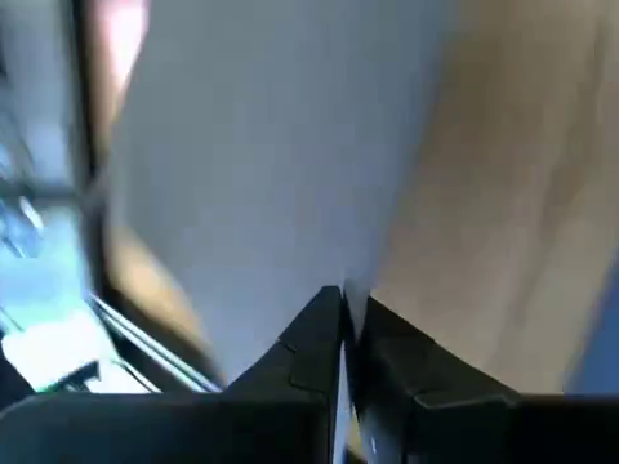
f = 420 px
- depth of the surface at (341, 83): 19.6 cm
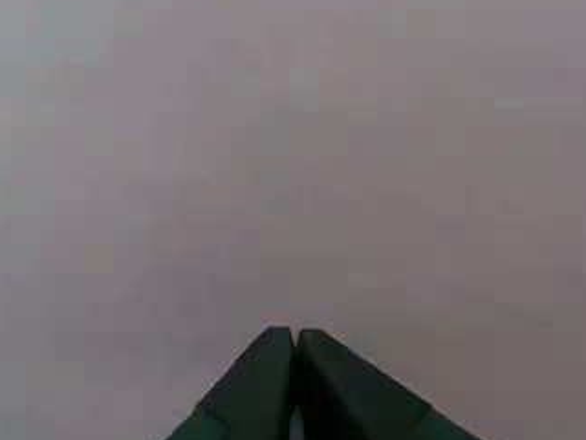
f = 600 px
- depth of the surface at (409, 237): 11.4 cm
